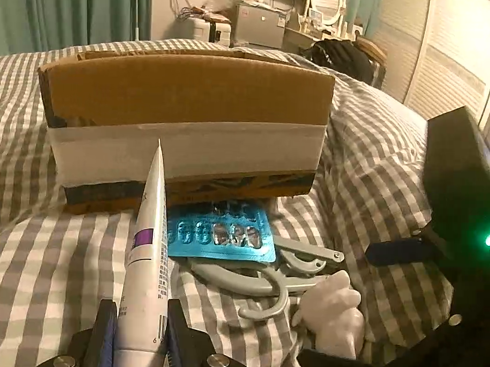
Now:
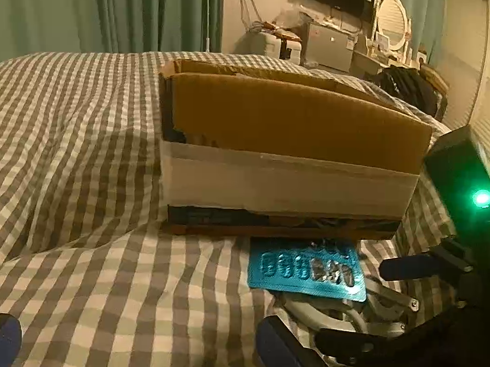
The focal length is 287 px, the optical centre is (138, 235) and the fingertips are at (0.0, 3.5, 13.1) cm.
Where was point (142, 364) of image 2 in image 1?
[35, 330]
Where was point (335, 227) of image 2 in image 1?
[237, 187]
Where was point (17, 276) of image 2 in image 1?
out of view
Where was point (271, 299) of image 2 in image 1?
[174, 264]
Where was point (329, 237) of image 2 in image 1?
[233, 199]
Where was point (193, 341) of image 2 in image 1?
[86, 306]
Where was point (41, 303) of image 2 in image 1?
out of view
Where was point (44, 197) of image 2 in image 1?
out of view
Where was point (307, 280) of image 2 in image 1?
[209, 245]
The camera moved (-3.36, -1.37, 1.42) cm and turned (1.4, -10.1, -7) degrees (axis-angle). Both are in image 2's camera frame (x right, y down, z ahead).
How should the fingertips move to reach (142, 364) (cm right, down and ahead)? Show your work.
In image 1: (35, 330)
Lens distortion: too large to triangulate
Depth by eye: about 11.7 cm
Right of the camera: about 0.2 cm
Down from the camera: about 5.7 cm
Offset = (right, down, depth) - fingertips = (0.2, 5.7, 11.7) - (0.0, 3.5, 13.1) = (0.2, 2.2, -1.4) cm
Would the fingertips close on that exact spot? maybe
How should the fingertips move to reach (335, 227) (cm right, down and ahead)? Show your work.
In image 1: (237, 187)
Lens distortion: too large to triangulate
Depth by eye: about 17.9 cm
Right of the camera: about 14.8 cm
Down from the camera: about -0.7 cm
Offset = (right, down, depth) - fingertips = (14.8, -0.7, 17.9) - (0.0, 3.5, 13.1) = (14.8, -4.2, 4.8) cm
Would the fingertips close on that exact spot? no
